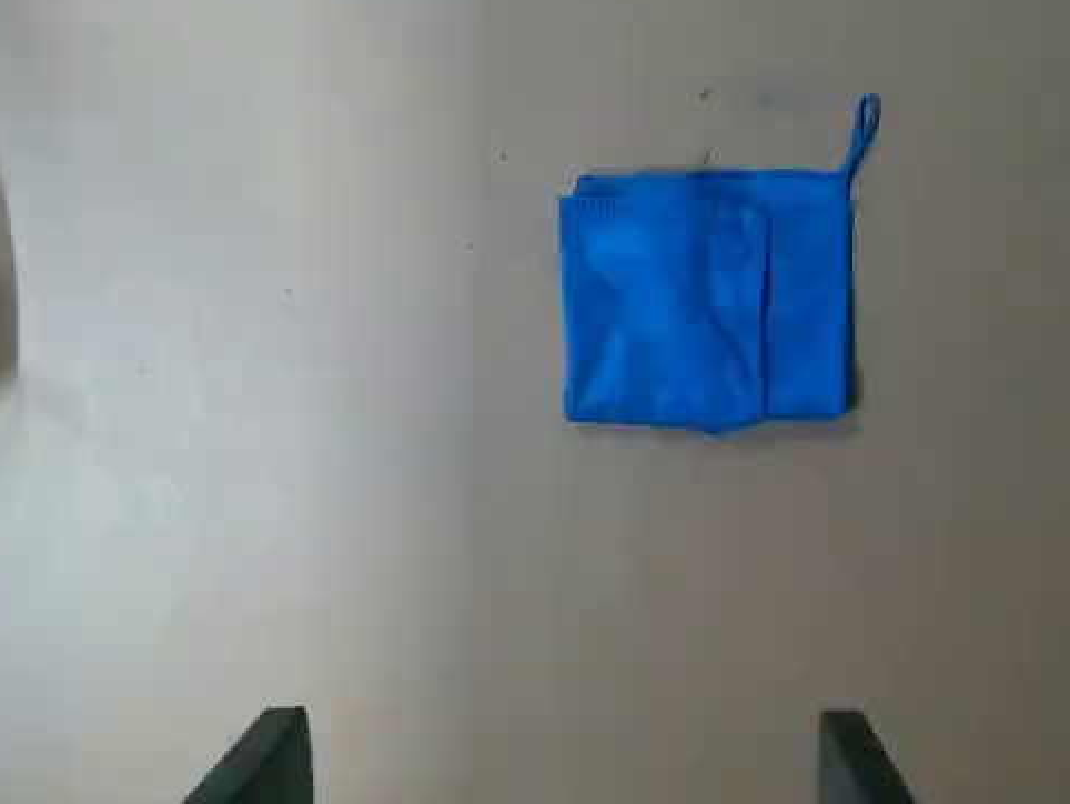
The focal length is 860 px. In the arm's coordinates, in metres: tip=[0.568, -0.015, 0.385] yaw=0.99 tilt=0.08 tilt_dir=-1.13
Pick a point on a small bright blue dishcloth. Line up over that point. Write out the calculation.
Small bright blue dishcloth: at (707, 278)
Spot straight below the gripper: (630, 397)
Offset right in the picture: about 0.045 m
Offset up in the picture: about 0.070 m
Picture right, in the arm's axes = (cos(yaw), sin(yaw)) = (cos(0.99), sin(0.99)) = (0.549, 0.836)
Picture up, in the arm's axes = (-sin(yaw), cos(yaw)) = (-0.836, 0.549)
Move = offset right * picture right + offset up * picture up = 0.045 * (0.549, 0.836) + 0.070 * (-0.836, 0.549) = (-0.034, 0.076) m
New position = tip + move = (0.568, -0.015) + (-0.034, 0.076) = (0.534, 0.061) m
Distance to move = sqrt((-0.034)^2 + 0.076^2) = 0.083 m
Lined up before the move (within 0.02 m)? 0.083 >= 0.02, so no
